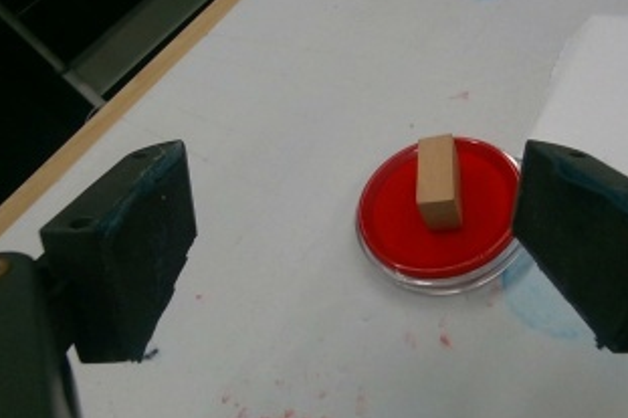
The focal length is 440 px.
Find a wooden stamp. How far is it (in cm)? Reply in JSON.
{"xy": [439, 182], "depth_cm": 17.7}
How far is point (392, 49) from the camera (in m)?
0.30
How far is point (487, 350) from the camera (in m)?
0.17
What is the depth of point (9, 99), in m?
1.41
